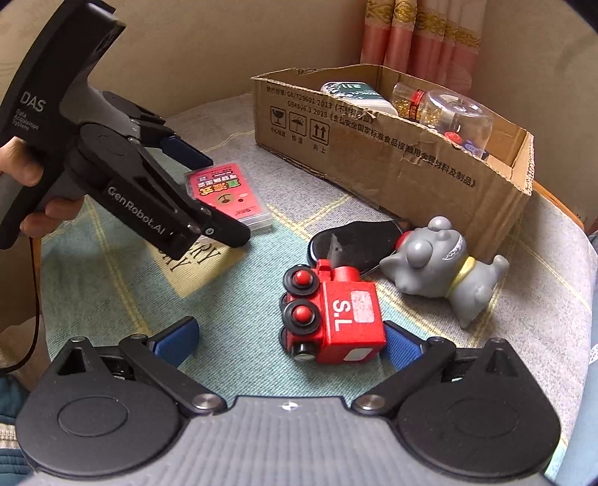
- How far back from the lens is the yellow collar at x=470, y=262?
[A] 38 mm
[B] 73 mm
[C] 142 mm
[D] 274 mm
- [C] 142 mm
- Ignore everything else; how wide is the red toy train at x=333, y=323?
[A] 70 mm
[B] 48 mm
- [B] 48 mm
- Is the box at x=393, y=162 or the grey toy animal at x=430, y=264 the nearer one?
[A] the grey toy animal
[B] the box
- [A] the grey toy animal
